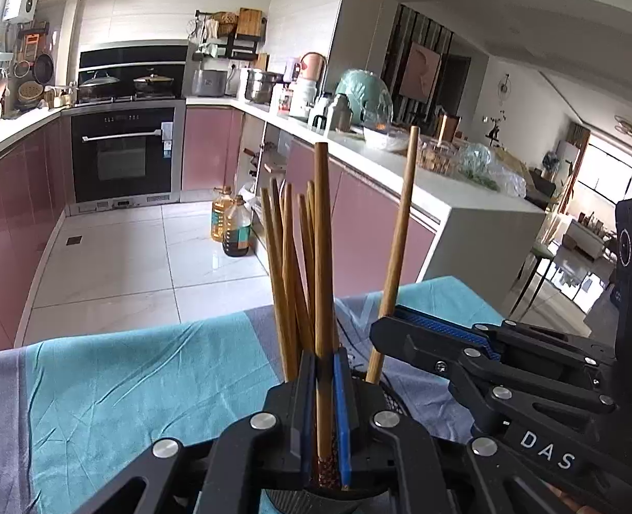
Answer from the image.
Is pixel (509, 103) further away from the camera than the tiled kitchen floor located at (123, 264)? yes
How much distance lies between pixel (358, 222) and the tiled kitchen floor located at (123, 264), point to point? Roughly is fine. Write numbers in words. one hundred twenty-nine centimetres
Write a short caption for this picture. Gripper at wooden sticks in a kitchen
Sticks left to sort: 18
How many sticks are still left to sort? 18 sticks
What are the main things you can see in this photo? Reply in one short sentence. A black gripper, wooden sticks in a dark holder, a teal cloth, pink cabinets, an oven, pots and bottles on the floor.
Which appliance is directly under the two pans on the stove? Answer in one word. Oven
